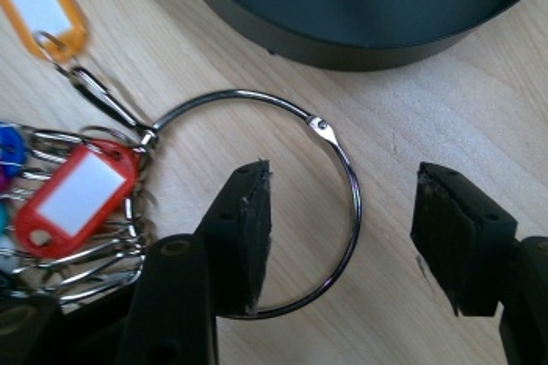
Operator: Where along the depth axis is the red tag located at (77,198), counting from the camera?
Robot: 0.114 metres
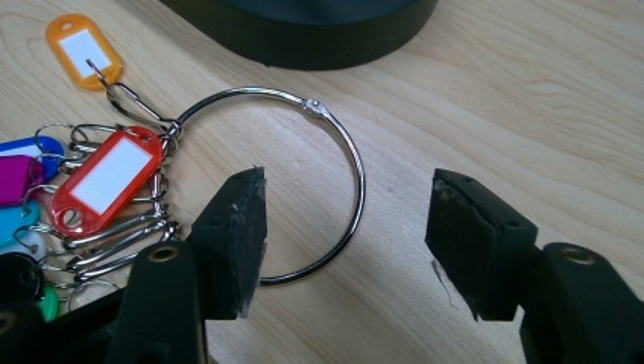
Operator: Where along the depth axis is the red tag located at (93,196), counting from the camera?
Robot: 0.120 metres
